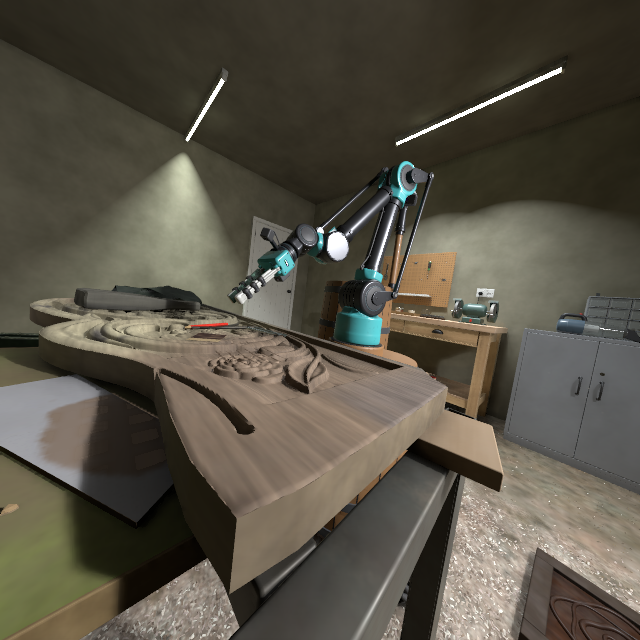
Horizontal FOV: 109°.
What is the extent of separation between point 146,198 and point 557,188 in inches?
161.69

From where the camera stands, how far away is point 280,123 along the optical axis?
2356mm

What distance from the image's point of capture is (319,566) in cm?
11.8

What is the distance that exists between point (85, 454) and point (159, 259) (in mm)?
3264

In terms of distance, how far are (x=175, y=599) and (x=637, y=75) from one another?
368.6 centimetres

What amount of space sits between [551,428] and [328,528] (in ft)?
6.155

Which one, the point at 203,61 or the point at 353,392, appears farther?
the point at 203,61

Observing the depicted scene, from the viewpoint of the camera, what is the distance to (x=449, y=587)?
2.513 ft

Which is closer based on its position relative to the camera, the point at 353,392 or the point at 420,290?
the point at 353,392

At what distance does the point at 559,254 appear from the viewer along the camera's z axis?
1.931 metres

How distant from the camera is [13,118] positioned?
1.926m

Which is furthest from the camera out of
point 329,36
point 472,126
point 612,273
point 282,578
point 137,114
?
point 137,114

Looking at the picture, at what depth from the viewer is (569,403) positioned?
1.559 metres

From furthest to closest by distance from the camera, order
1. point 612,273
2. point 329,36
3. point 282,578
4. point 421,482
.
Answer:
point 612,273 → point 329,36 → point 421,482 → point 282,578

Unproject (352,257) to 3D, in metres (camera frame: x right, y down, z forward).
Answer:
(0.513, -0.987, 3.560)

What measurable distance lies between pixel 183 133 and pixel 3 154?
1554 mm

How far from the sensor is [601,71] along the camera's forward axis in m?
1.539

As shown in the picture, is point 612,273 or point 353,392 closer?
point 353,392

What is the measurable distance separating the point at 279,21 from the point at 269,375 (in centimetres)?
237.7

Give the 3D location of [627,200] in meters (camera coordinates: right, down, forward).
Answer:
(2.301, -0.894, 1.687)

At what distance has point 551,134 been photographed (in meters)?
1.991

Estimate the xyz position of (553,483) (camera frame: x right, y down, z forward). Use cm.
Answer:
(140.3, 98.3, 135.4)

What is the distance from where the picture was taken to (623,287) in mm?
1686
